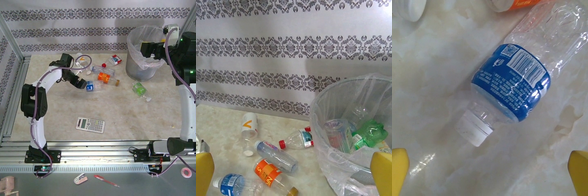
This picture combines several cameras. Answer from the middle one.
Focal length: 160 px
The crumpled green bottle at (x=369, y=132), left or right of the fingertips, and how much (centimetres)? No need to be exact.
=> right 20
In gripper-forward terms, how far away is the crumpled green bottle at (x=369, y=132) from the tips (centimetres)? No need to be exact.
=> 26
